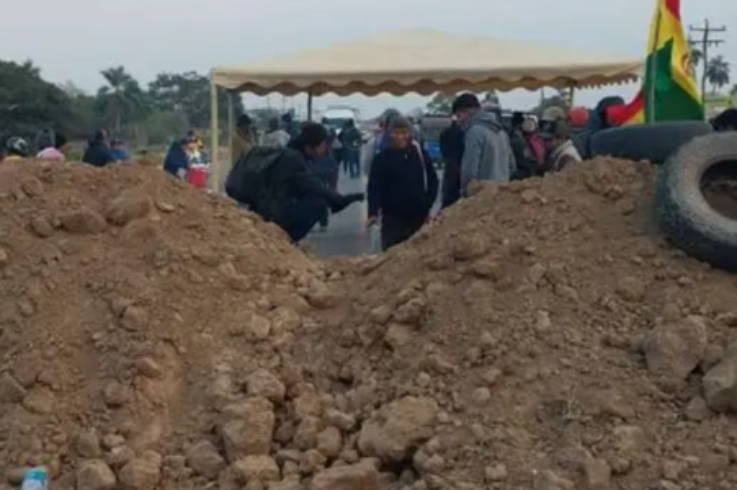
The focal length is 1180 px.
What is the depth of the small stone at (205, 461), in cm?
413.3
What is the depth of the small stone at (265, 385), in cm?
440.2
